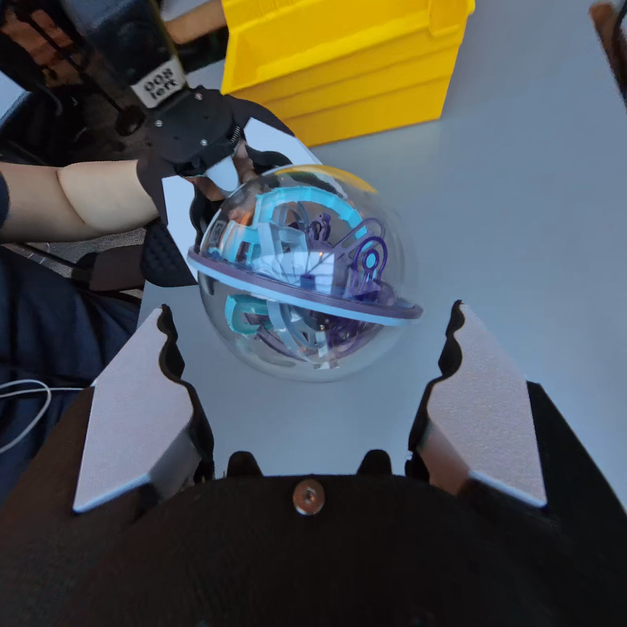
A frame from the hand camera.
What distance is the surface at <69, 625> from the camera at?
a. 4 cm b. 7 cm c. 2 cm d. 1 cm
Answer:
a.
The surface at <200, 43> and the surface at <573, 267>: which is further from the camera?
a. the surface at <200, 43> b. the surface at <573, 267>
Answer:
a.
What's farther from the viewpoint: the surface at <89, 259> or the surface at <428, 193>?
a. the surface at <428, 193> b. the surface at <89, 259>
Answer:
b.
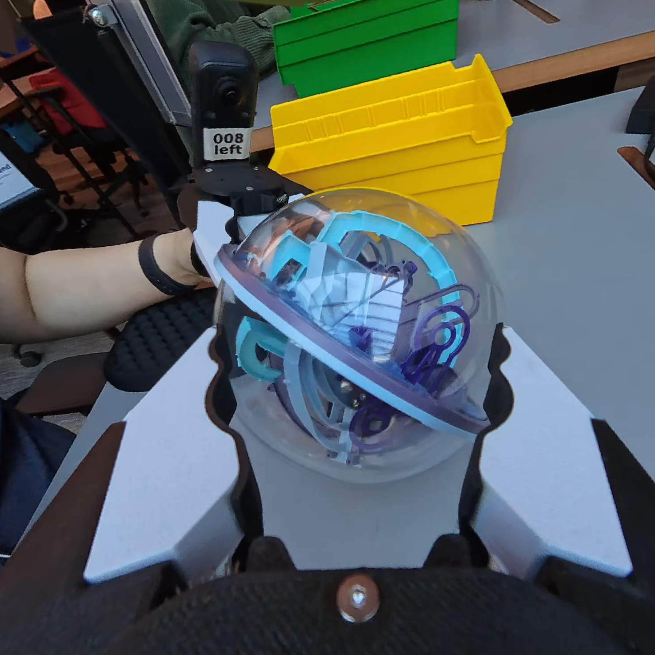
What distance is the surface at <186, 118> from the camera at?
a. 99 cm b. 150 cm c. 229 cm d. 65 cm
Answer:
d.
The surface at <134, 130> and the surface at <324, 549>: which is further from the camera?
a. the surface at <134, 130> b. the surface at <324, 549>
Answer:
a.
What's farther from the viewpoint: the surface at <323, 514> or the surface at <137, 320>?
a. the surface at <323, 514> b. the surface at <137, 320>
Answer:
b.
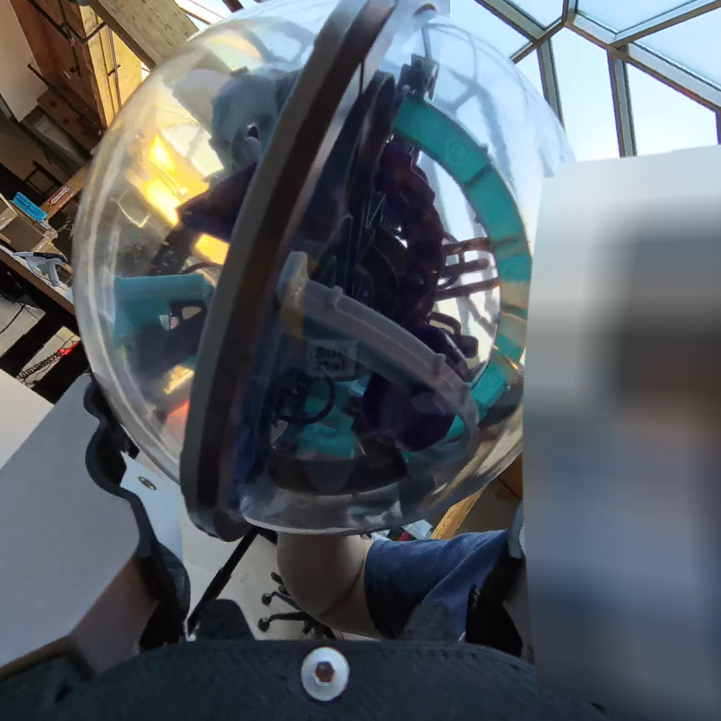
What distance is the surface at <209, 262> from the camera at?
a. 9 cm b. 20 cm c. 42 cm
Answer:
a.
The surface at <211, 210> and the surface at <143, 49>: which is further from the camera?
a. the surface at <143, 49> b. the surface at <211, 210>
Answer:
a.
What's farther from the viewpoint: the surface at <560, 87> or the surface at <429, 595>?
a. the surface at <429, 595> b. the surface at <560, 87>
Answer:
b.
